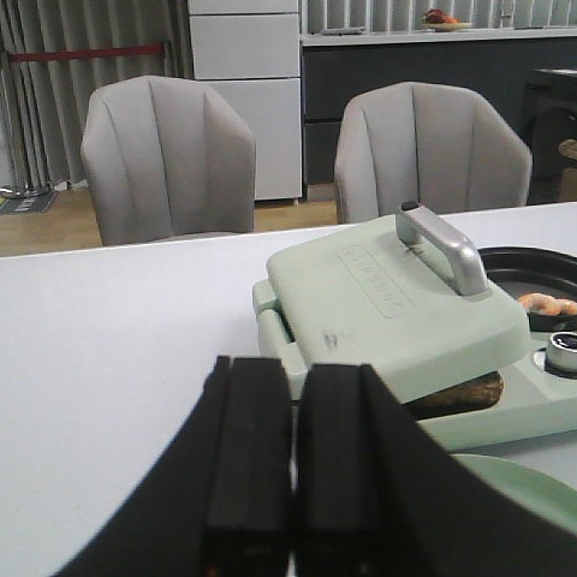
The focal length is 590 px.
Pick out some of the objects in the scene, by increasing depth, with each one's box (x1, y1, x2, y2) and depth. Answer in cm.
1. light green sandwich maker: [254, 207, 530, 401]; 47.7 cm
2. shrimp: [518, 292, 561, 316]; 56.7 cm
3. beige upholstered chair: [334, 83, 531, 222]; 146.0 cm
4. beige upholstered chair: [82, 76, 256, 245]; 173.1 cm
5. white drawer cabinet: [190, 14, 299, 79]; 311.4 cm

